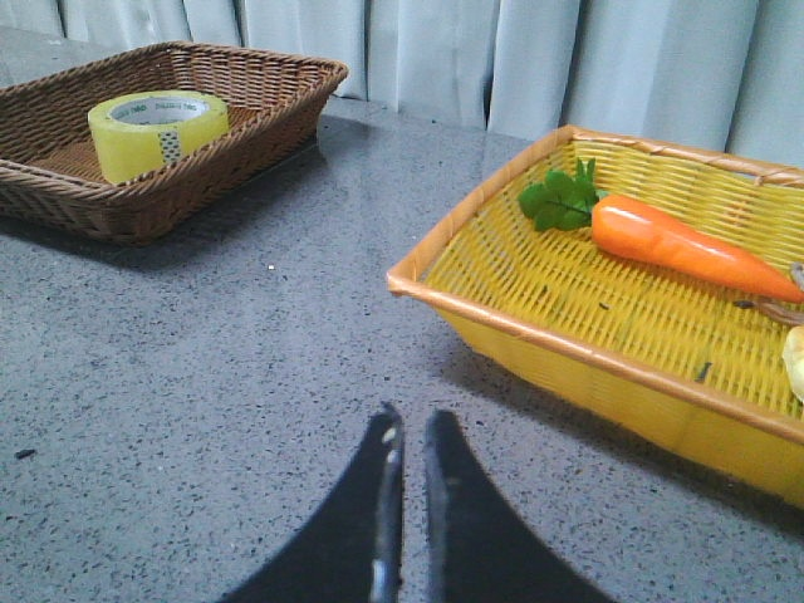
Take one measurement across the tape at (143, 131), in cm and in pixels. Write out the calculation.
True span: about 10.8 cm
Edges: (96, 147), (225, 104)
Span in pixels = sqrt((225 - 96)^2 + (147 - 104)^2) = 136 px
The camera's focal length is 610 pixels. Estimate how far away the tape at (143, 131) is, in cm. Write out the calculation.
Depth = focal length * true span / span in pixels = 610 * 10.8 / 136 = 48.4 cm
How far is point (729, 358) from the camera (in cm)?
36.3
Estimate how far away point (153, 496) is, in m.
0.280
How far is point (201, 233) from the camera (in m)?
0.477
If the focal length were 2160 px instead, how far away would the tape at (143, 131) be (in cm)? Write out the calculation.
Depth = focal length * true span / span in pixels = 2160 * 10.8 / 136 = 171.5 cm
